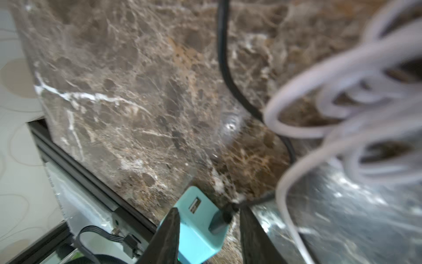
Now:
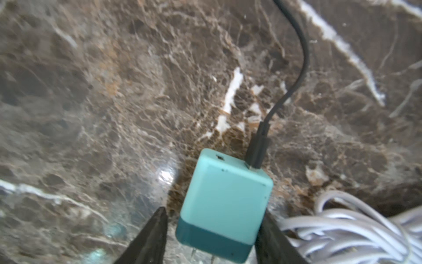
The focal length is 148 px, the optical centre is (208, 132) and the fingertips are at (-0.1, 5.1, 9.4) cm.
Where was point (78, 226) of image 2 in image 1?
[134, 123]
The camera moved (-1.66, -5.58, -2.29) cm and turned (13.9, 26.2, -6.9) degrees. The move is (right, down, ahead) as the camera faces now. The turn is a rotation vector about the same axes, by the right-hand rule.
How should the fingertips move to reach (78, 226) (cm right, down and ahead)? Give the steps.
In image 1: (134, 123)
Lens distortion: small
Without the rotation = (134, 123) rotated by (-13.9, -26.2, 6.9) degrees = (12, 145)
Shift in y = 145 - 226 = -81 px
Pixels from centre = 145 - 132 = 13 px
Depth = (focal length * move down - pixels from centre * move ahead) / shift = (148 * (-5.58) - 13 * (-2.29)) / (-81) = (-825.84 - (-29.77)) / (-81) = -796.07 / (-81) = 9.8 cm
Right of the camera ~ -8.7 cm
Down from the camera ~ 5.9 cm
Offset = (right, down, depth) - fingertips = (-8.7, 5.9, 9.8) - (-0.1, 5.1, 9.4) = (-8.6, 0.8, 0.4) cm
Would the fingertips close on that exact spot? no
